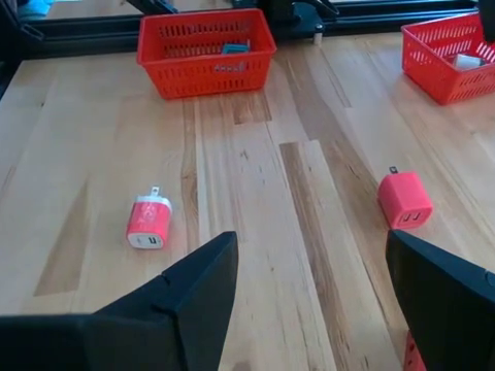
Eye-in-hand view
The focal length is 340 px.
Q: lateral offset of the pink charger block at <402, 196> from the end effector's fingertips. (Unit: inches)
3.4 to the right

how far ahead of the gripper tips is the pink charger block at <402, 196> along its axis
(Unit: inches)
6.6

